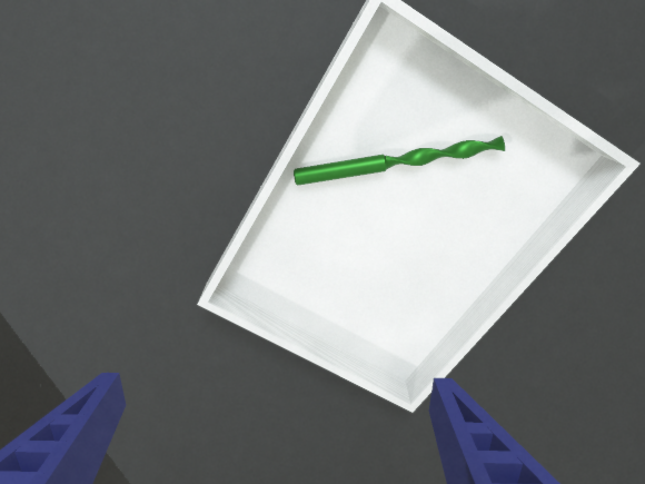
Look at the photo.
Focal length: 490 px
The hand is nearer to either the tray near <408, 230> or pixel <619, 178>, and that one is the tray.
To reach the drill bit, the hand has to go right.
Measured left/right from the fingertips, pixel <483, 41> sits 7.3 cm to the right.
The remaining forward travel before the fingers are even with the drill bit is 10.4 cm.
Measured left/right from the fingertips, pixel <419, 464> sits 7.4 cm to the right.
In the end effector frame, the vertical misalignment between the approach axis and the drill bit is 3.4 cm up.
